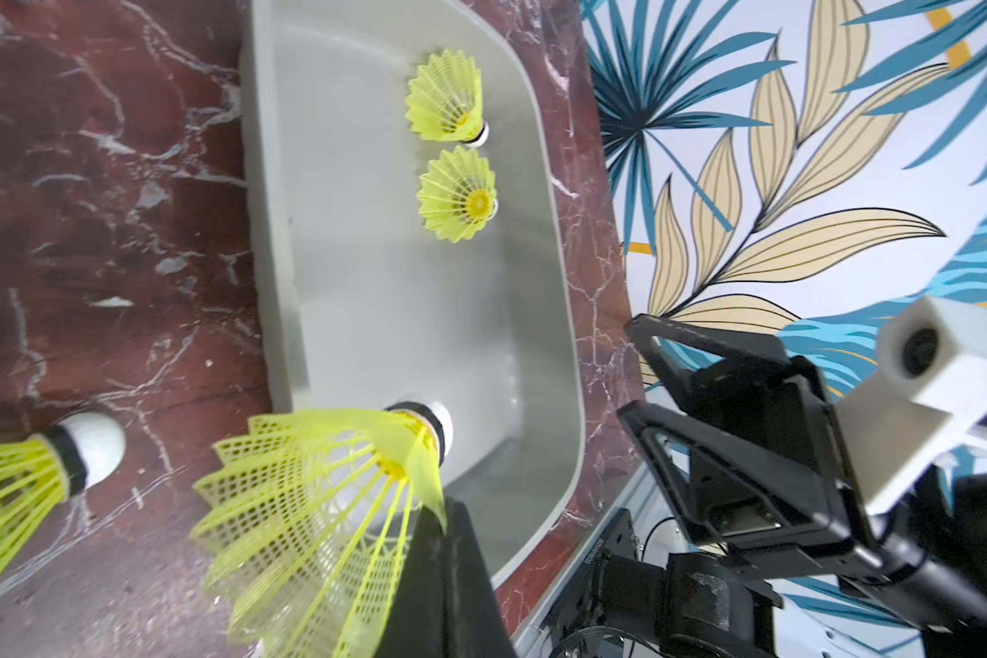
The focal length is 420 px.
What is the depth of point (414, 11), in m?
0.289
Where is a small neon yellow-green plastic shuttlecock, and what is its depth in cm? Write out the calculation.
Pixel: (457, 194)
Opposite edges: (418, 198), (495, 189)
Size in pixels = sqrt((495 - 418)^2 + (198 - 189)^2) = 78 px
Physical size: about 6.0 cm
Distance = focal length * physical size / size in pixels = 420 * 6.0 / 78 = 32.3 cm
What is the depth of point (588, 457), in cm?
49.0
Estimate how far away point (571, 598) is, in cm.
40.5
